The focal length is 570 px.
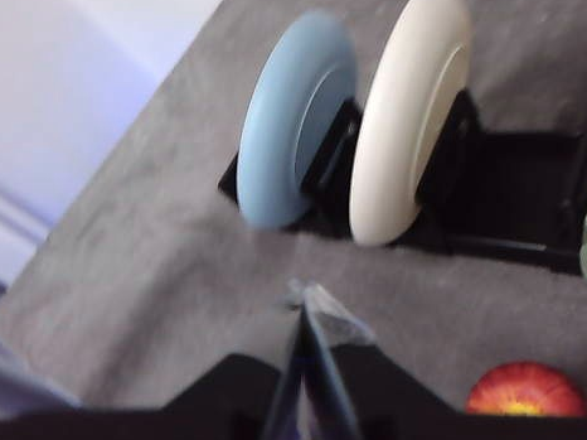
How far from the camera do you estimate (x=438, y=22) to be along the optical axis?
1.141 ft

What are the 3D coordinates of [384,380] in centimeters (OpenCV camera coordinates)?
(1.4, 2.5, 9.0)

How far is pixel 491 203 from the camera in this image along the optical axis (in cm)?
45.5

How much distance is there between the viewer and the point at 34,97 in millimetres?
1438

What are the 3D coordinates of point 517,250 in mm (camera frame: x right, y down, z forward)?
(160, 22, 405)

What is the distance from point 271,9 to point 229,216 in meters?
0.427

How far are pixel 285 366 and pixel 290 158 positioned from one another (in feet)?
1.157

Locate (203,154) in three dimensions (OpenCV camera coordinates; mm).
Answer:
(-122, -89, 769)

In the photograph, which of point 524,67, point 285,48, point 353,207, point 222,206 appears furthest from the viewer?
point 222,206

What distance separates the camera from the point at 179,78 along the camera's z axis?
3.164ft

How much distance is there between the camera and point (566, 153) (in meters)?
0.438

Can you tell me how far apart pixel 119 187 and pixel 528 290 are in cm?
63.3

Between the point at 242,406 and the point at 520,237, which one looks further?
the point at 520,237

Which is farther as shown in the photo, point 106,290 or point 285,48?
point 106,290

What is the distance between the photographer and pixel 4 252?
1573mm

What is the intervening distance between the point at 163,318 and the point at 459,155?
0.355 m

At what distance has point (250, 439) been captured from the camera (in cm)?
7.0

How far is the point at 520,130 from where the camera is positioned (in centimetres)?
48.5

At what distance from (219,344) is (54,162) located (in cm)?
115.9

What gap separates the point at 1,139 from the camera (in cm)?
144.1

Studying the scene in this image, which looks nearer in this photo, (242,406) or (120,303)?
(242,406)

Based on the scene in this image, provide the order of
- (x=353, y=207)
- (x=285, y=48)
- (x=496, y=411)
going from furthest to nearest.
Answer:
(x=285, y=48), (x=353, y=207), (x=496, y=411)

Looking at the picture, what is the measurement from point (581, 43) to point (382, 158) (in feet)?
0.935
